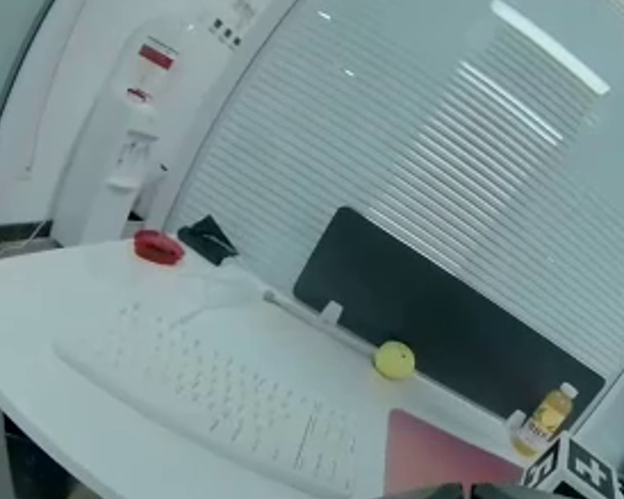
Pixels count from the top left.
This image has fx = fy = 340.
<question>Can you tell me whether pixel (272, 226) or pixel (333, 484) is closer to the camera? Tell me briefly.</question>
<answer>That would be pixel (333, 484).</answer>
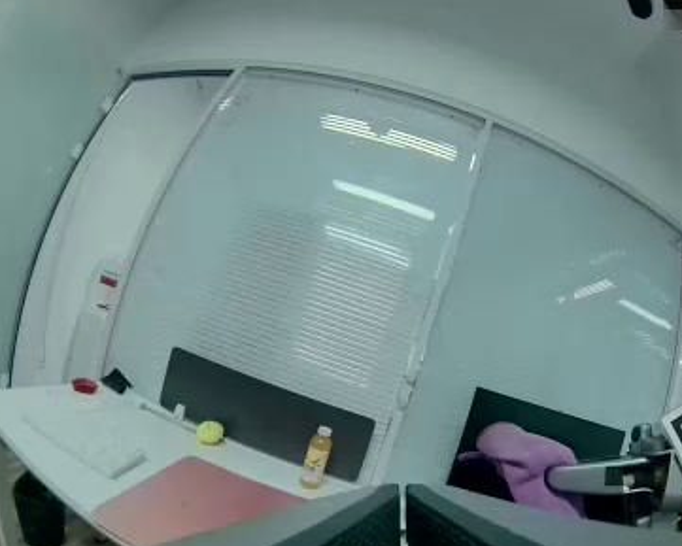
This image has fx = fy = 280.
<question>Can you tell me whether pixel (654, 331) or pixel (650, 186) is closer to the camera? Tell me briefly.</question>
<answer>That would be pixel (654, 331).</answer>
